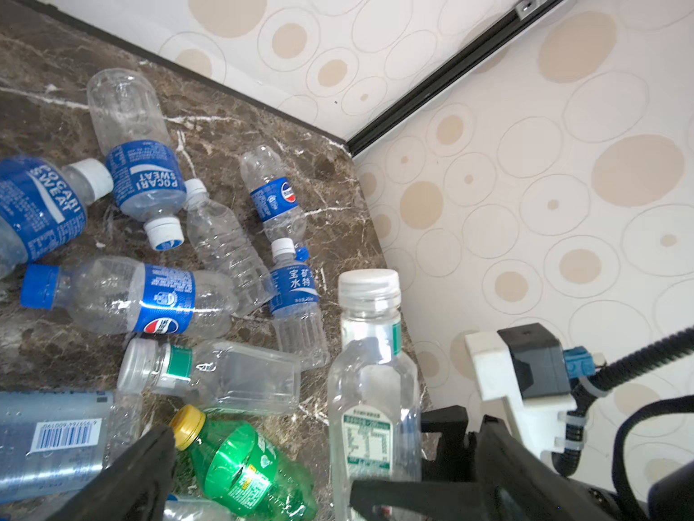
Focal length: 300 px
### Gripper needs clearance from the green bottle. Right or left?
right

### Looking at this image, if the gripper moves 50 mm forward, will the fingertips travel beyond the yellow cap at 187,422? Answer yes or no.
No

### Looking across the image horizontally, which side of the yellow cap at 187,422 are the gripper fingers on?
right

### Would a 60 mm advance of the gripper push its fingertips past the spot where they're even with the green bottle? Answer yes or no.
No

